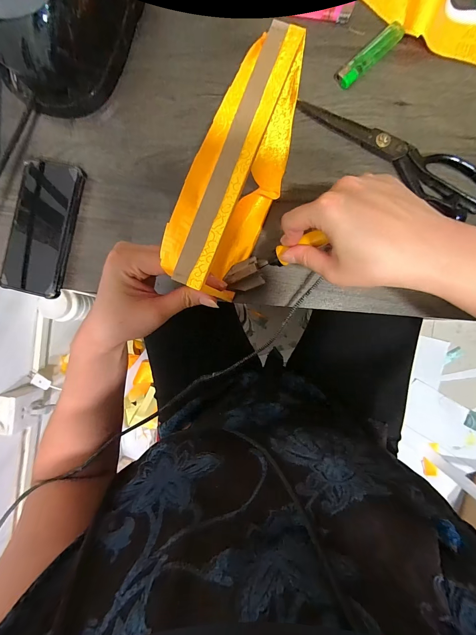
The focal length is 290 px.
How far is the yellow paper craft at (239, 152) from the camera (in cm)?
26.2
